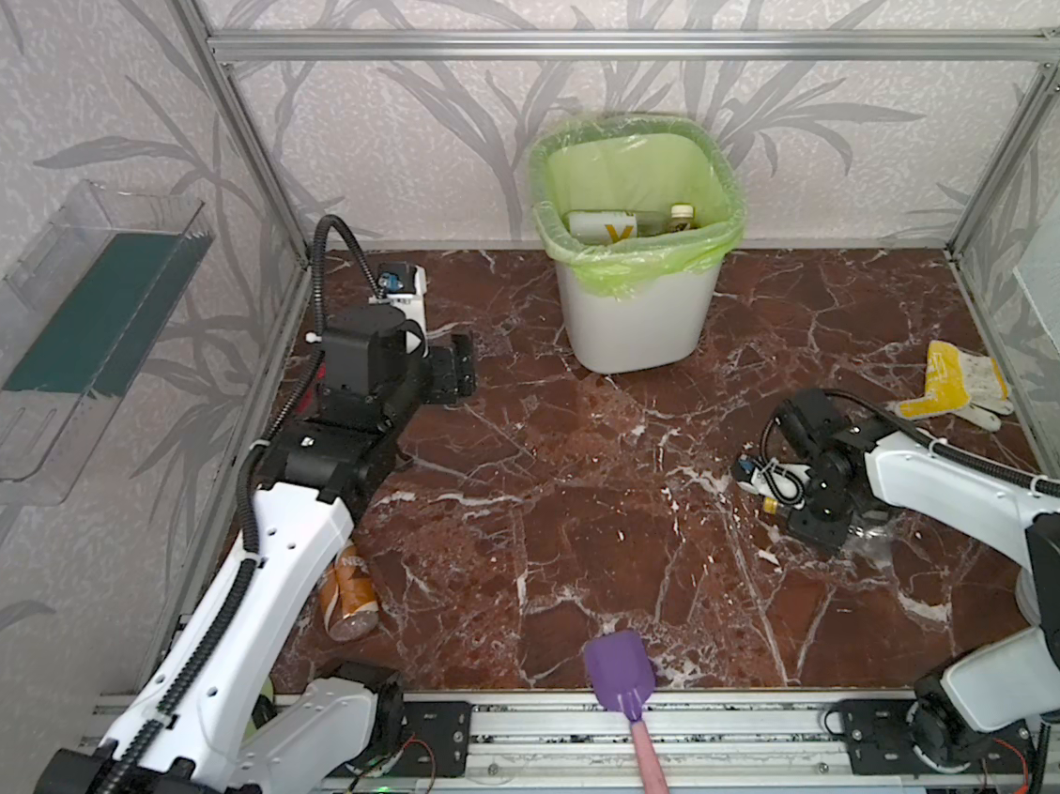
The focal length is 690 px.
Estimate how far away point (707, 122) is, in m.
1.102
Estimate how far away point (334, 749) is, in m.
0.593
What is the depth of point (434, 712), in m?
0.763
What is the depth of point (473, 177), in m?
1.173
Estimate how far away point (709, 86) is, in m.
1.051
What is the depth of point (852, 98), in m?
1.068
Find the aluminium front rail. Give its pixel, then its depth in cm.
(522, 741), 76.5 cm
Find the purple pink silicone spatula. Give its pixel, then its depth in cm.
(621, 671), 78.7 cm
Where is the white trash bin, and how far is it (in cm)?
(603, 333), 97.7 cm
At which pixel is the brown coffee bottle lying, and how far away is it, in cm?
(353, 594), 80.7 cm
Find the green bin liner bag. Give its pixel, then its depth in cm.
(648, 166), 100.8 cm
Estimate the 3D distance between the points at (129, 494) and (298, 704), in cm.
41.4
